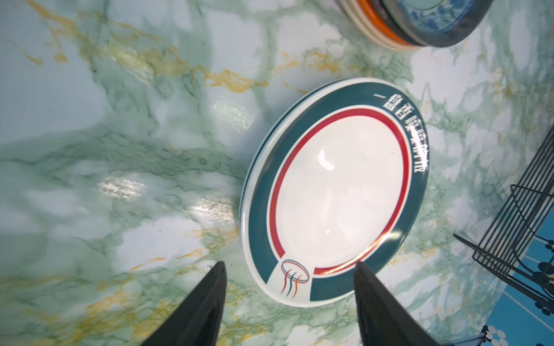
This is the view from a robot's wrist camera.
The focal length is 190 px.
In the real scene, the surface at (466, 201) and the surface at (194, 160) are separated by three hundred eighty-two millimetres, point to point.
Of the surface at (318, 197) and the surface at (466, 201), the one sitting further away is the surface at (466, 201).
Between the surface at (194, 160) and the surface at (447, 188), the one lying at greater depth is the surface at (447, 188).
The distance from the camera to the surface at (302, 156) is one hundred forty-six millimetres.
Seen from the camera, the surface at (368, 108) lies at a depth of one hundred forty-eight millimetres.
